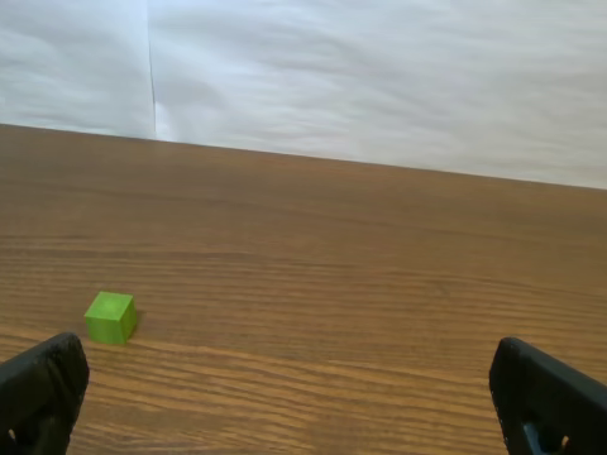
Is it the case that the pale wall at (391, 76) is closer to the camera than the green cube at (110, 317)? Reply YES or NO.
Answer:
NO
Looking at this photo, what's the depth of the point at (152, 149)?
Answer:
Approx. 23.2 inches
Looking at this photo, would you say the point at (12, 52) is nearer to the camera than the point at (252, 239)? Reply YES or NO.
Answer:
NO
